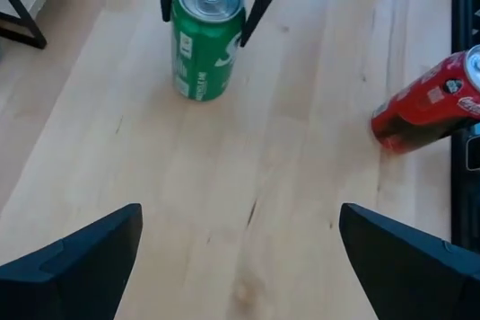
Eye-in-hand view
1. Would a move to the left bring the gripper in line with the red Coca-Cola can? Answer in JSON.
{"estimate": false}
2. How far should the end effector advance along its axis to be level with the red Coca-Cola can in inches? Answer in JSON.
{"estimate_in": 6}
